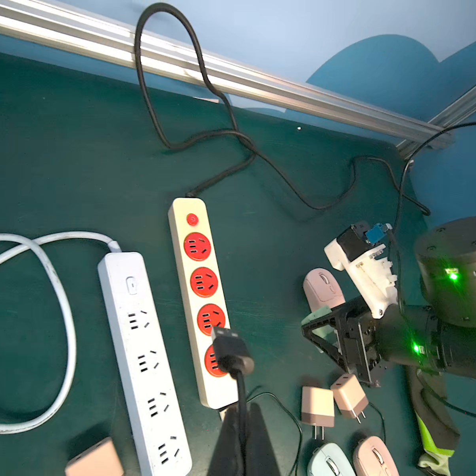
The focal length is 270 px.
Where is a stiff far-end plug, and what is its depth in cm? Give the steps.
Position in the image: (316, 415)
Edge pixels: (301, 412), (334, 412)
Size in pixels = 334 - 301 = 33 px
Real size ≈ 4.6 cm
Distance from the camera = focal length × real size / size in pixels = 270 × 4.6 / 33 = 37.6 cm
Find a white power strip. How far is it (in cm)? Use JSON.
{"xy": [160, 440], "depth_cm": 26.2}
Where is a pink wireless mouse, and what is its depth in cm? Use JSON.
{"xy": [372, 458], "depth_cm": 37.7}
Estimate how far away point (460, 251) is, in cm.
18.8
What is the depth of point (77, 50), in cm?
30.9
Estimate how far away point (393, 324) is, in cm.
25.7
